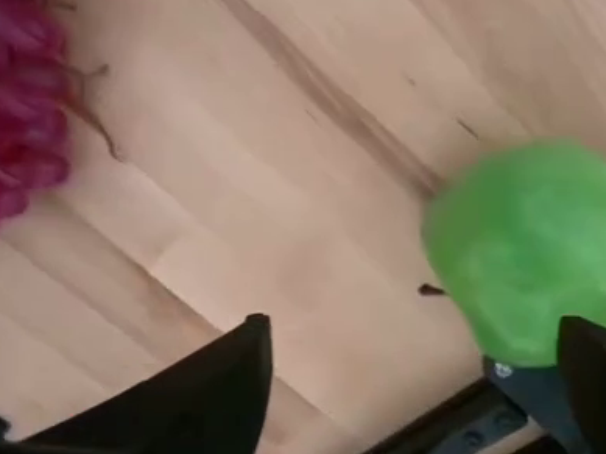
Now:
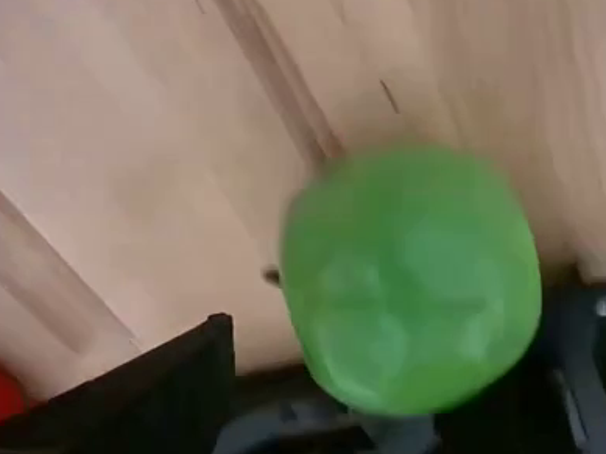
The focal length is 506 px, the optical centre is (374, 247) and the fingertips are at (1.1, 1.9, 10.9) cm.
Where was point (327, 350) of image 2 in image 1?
[493, 317]
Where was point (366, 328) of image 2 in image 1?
[515, 290]
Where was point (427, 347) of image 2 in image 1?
[566, 289]
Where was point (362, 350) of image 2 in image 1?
[517, 308]
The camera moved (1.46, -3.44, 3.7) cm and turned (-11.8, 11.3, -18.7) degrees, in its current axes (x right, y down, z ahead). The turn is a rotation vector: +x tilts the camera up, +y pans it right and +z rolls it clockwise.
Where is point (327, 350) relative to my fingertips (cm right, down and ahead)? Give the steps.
Same point in image 1: (493, 317)
Lens distortion: small
Without the rotation = (493, 317) rotated by (11.8, -11.3, 18.7) degrees = (381, 231)
Parallax in y = 231 − 350 = -119 px
Pixels from centre = 231 − 247 = -16 px
Depth = (focal length × move down − pixels from centre × move ahead) ÷ parallax = (506 × (-3.44) − (-16) × 3.7) ÷ (-119) = (-1740.64 − (-59.2)) ÷ (-119) = -1681.44 ÷ (-119) = 14.1 cm
Right of the camera = (x − centre x) × depth ÷ focal length = (327 − 374) × 14.1 ÷ 506 = -1.3 cm
Down from the camera = (y − centre y) × depth ÷ focal length = (350 − 247) × 14.1 ÷ 506 = 2.9 cm
Offset = (right, down, depth) − fingertips = (-1.3, 2.9, 14.1) − (1.1, 1.9, 10.9) = (-2.4, 1.0, 3.2) cm
Between the fingers? no
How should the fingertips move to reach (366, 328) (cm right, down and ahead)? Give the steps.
Same point in image 1: (515, 290)
Lens distortion: small
Without the rotation = (515, 290) rotated by (11.8, -11.3, 18.7) degrees = (409, 213)
Parallax in y = 213 − 328 = -115 px
Pixels from centre = 213 − 247 = -34 px
Depth = (focal length × move down − pixels from centre × move ahead) ÷ parallax = (506 × (-3.44) − (-34) × 3.7) ÷ (-115) = (-1740.64 − (-125.8)) ÷ (-115) = -1614.84 ÷ (-115) = 14.0 cm
Right of the camera = (x − centre x) × depth ÷ focal length = (366 − 374) × 14.0 ÷ 506 = -0.2 cm
Down from the camera = (y − centre y) × depth ÷ focal length = (328 − 247) × 14.0 ÷ 506 = 2.2 cm
Offset = (right, down, depth) − fingertips = (-0.2, 2.2, 14.0) − (1.1, 1.9, 10.9) = (-1.3, 0.3, 3.1) cm
Between the fingers? no
